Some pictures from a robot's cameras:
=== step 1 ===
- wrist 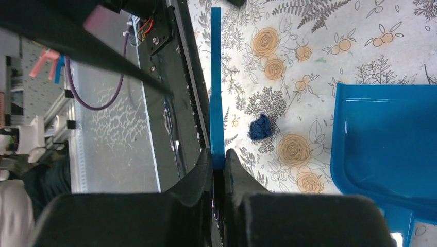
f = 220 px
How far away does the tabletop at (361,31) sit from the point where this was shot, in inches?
9.0 inches
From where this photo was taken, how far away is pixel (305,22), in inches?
10.4 inches
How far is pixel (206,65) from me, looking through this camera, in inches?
14.3 inches
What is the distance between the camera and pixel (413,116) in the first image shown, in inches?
7.8 inches
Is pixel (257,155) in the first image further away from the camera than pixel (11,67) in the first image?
no
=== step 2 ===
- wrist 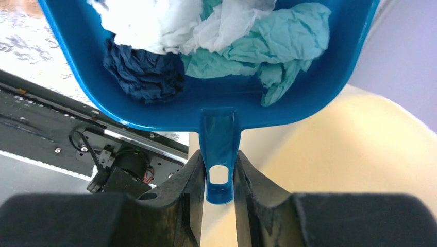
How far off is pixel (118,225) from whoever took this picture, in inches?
1.3 inches
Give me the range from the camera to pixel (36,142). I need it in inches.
15.9 inches
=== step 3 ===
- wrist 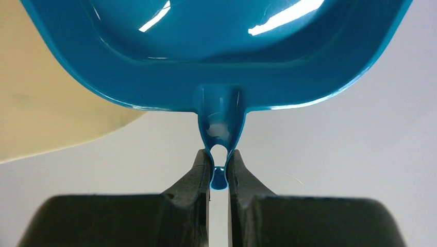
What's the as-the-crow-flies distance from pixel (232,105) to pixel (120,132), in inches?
5.7 inches
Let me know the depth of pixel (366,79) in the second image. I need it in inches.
15.8 inches
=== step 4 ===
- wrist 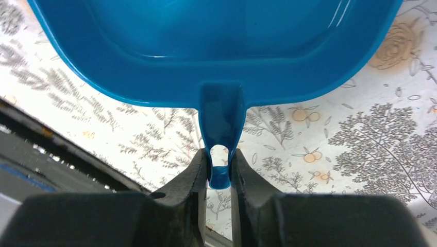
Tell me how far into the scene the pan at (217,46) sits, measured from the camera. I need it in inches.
5.3 inches
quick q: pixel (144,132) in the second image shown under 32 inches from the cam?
yes
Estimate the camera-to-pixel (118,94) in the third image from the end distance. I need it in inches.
4.1 inches
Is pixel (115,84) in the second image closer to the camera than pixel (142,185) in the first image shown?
yes
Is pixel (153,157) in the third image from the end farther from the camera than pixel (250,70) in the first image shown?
yes
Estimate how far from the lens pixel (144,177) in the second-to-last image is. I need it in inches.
8.6 inches
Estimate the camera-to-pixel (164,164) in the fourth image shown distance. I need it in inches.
8.5 inches
